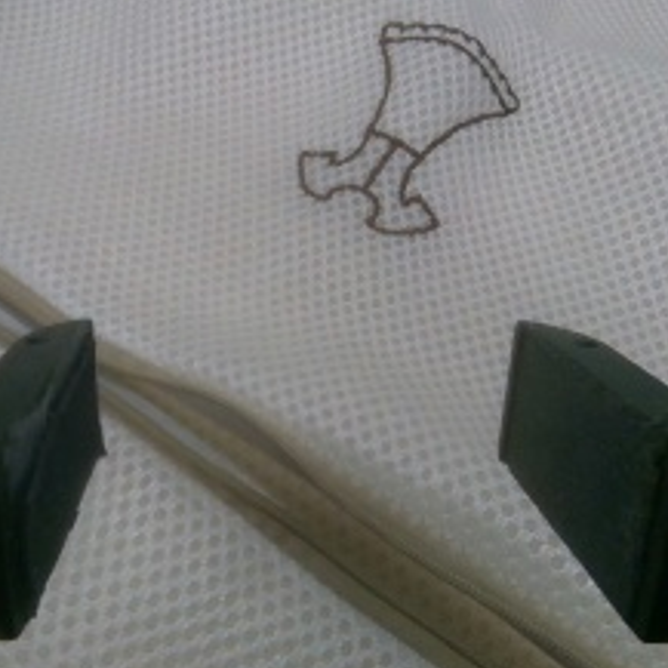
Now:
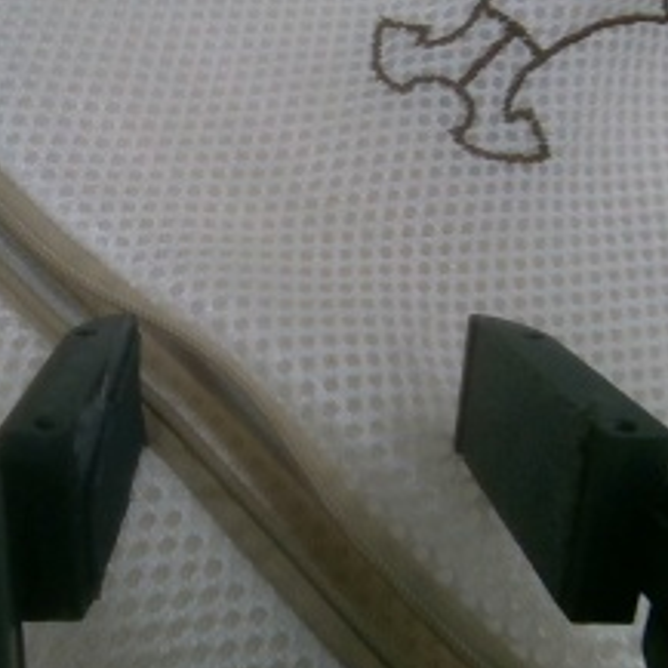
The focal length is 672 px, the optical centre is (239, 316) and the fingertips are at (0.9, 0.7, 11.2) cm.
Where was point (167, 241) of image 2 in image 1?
[163, 325]
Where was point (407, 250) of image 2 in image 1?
[349, 309]
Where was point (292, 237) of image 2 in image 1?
[264, 315]
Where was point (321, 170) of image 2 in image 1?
[277, 265]
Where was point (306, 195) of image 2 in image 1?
[269, 284]
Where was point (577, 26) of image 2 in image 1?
[440, 131]
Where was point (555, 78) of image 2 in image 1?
[432, 170]
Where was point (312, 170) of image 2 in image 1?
[270, 267]
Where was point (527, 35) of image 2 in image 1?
[406, 145]
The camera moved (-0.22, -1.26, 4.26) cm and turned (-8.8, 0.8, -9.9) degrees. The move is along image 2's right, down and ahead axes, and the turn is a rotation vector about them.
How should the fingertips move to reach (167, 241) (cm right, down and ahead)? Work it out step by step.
Same point in image 1: (163, 325)
Lens distortion: small
Corrected for the turn = (163, 325) rotated by (8.8, -0.8, 9.9) degrees = (161, 207)
Shift in y = 207 - 241 = -34 px
Pixels from centre = 207 - 316 = -109 px
Depth = (focal length × move down - pixels from centre × move ahead) / shift = (672 × (-1.26) - (-109) × 4.26) / (-34) = (-846.72 - (-464.34)) / (-34) = -382.38 / (-34) = 11.2 cm
Right of the camera = (x - centre x) × depth / focal length = (167 - 239) × 11.2 / 672 = -1.2 cm
Down from the camera = (y - centre y) × depth / focal length = (241 - 316) × 11.2 / 672 = -1.2 cm
Offset = (right, down, depth) - fingertips = (-1.2, -1.2, 11.2) - (0.9, 0.7, 11.2) = (-2.1, -1.9, 0.0) cm
Would closing now pinch that exact spot? maybe
